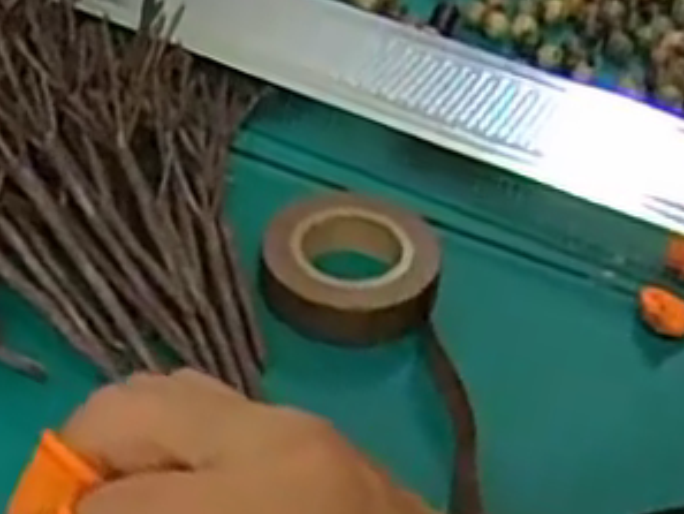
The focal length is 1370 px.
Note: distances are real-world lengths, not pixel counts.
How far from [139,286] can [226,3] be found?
17.3 centimetres

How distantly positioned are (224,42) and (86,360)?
0.174 meters

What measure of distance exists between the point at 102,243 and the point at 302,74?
0.125 metres

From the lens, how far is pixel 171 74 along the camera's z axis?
53.5 centimetres

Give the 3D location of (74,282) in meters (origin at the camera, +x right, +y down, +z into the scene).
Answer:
(-0.090, 0.008, 0.461)

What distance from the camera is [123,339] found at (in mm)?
457

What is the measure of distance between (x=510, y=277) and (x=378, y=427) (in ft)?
0.286

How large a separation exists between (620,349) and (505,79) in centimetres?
12.8

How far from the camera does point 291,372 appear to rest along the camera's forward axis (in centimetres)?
47.0

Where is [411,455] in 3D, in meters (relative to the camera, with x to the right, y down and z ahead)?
(0.022, 0.064, 0.450)

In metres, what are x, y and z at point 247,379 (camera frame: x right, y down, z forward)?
(-0.032, 0.041, 0.461)

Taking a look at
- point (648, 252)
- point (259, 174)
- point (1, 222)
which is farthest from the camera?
point (259, 174)

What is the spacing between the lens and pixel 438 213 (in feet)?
1.775

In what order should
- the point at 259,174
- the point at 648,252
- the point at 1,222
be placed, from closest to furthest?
the point at 1,222
the point at 648,252
the point at 259,174

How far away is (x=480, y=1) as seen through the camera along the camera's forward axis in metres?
0.644

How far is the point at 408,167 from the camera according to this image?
542mm

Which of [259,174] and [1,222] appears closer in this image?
[1,222]

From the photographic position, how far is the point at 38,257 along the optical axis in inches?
18.14

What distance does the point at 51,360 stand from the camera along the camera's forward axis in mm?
454

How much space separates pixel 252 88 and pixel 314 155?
3.9 cm

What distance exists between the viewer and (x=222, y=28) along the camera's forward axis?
1.889 feet
